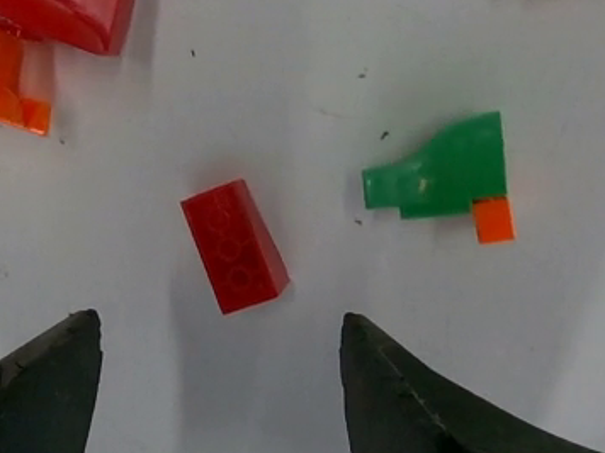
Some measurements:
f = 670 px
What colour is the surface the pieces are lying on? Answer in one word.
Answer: Grey
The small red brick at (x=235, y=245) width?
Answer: approximately 0.8 inches
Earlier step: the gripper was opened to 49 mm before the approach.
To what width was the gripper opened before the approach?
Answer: The gripper was opened to 49 mm.
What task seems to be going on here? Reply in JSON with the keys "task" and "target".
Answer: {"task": "picking up a block", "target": "probably the block in front of the open gripper"}
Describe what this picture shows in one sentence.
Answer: Two dark gripper fingers reach in over a pale surface with a few plastic toy-like pieces on it, including a red block between the fingers' line of reach and a green piece with an orange part.
